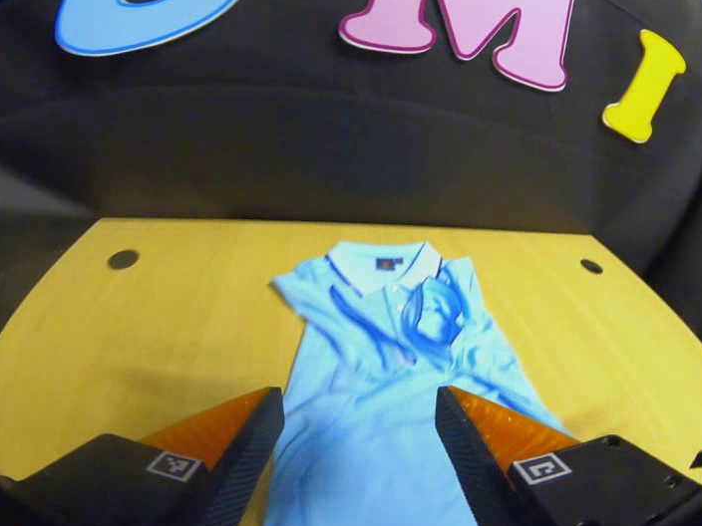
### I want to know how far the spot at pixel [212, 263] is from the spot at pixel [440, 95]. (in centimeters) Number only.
40.8

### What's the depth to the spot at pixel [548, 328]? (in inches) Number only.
14.6

